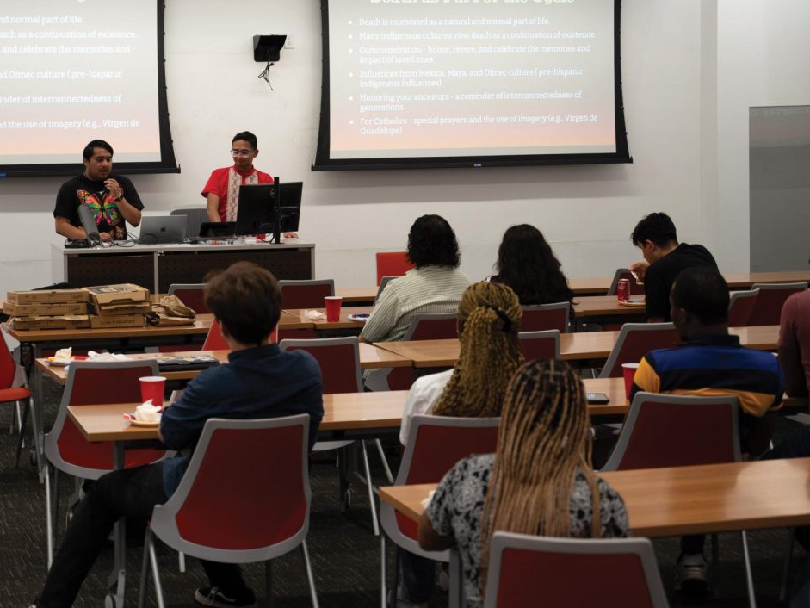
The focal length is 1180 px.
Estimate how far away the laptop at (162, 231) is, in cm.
794.1
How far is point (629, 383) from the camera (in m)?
4.115
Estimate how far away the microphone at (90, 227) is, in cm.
777.3
